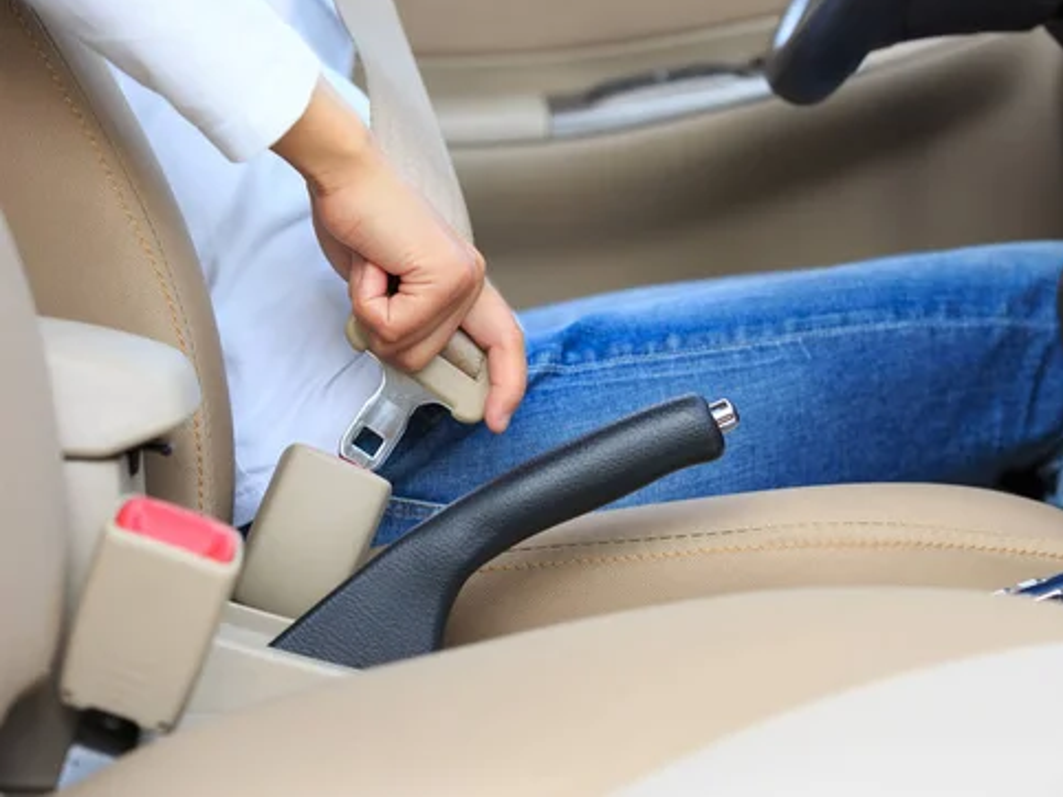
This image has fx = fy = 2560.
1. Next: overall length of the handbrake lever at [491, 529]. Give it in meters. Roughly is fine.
0.25 meters
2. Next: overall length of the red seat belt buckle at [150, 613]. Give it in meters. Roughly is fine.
0.09 meters
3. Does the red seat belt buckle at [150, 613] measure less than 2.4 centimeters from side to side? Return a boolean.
False
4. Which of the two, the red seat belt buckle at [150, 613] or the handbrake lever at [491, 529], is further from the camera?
The handbrake lever
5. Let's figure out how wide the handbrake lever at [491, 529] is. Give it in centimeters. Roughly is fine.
3 centimeters
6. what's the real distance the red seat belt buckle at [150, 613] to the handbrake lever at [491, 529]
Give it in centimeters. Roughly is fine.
27 centimeters
